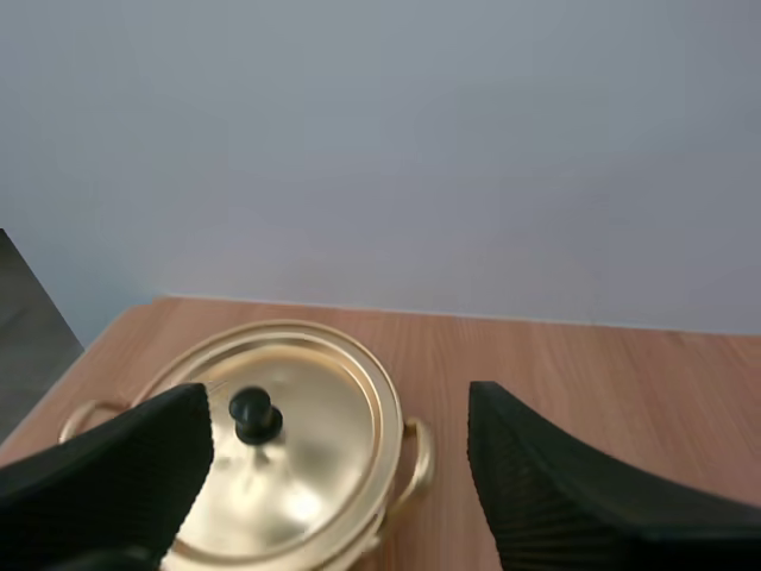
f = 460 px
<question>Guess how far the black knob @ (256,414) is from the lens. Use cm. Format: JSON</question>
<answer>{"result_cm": 24.6}</answer>
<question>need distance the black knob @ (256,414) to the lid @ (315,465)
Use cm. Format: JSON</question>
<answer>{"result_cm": 4.3}</answer>
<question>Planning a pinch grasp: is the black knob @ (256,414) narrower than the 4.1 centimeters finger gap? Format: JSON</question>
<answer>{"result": true}</answer>
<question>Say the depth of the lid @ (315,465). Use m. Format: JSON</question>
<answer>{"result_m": 0.251}</answer>
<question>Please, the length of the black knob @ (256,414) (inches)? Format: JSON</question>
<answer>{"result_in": 1.3}</answer>
